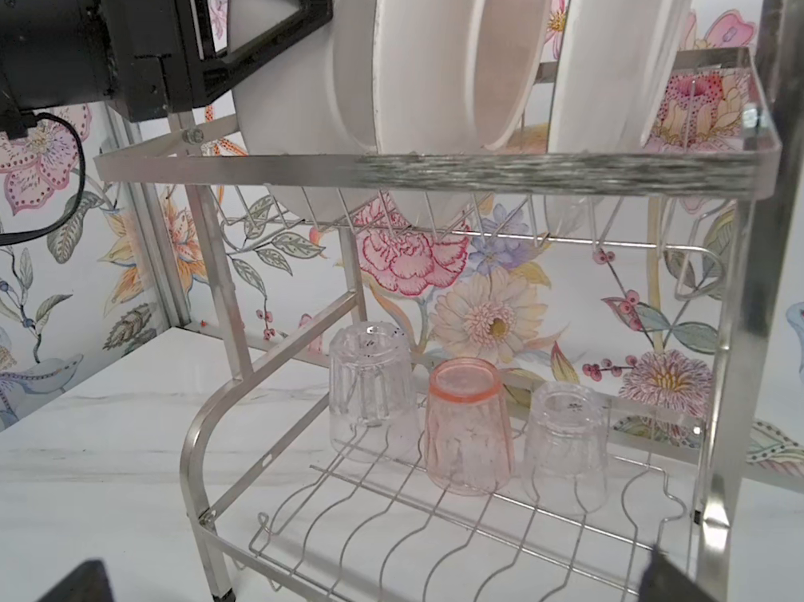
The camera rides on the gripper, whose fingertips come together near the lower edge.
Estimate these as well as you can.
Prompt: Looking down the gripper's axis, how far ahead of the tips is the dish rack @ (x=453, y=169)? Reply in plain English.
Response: In the pointing direction, the distance still to close between the jaws and the dish rack @ (x=453, y=169) is 11 cm.

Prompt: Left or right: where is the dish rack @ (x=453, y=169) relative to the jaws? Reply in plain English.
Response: The dish rack @ (x=453, y=169) is positioned to the gripper's right.

